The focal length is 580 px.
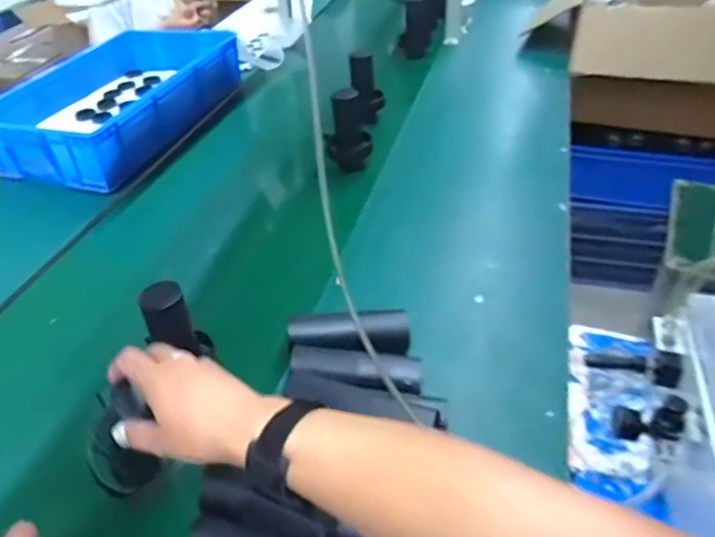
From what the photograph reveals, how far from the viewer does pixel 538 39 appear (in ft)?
6.252

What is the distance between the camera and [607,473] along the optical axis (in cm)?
71.7

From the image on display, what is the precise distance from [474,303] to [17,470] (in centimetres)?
71.2

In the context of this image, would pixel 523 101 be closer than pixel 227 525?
No

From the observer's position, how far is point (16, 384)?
0.848 metres

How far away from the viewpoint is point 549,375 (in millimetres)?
799

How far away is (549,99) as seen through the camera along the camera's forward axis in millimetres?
1575

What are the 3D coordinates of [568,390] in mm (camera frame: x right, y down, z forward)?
(259, 150, 801)

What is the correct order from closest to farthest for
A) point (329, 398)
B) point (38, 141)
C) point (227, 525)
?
point (227, 525), point (329, 398), point (38, 141)

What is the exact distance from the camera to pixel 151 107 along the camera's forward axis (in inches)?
48.45

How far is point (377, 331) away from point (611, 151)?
126.1 cm

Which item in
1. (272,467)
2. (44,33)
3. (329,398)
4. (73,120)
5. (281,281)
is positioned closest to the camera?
(272,467)

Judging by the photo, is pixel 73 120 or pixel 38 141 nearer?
pixel 38 141

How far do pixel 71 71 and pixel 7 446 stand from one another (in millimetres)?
1034

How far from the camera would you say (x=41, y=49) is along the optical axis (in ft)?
7.931

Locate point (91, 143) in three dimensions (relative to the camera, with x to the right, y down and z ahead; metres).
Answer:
(-0.537, -0.251, 1.090)

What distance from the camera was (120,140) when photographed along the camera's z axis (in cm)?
114.2

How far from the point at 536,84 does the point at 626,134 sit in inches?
11.61

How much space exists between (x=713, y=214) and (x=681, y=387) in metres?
0.776

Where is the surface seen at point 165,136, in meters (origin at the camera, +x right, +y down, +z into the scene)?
(-0.464, -0.319, 1.326)

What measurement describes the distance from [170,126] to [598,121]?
121.7 cm

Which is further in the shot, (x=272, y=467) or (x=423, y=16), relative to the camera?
(x=423, y=16)

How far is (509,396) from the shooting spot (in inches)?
30.03
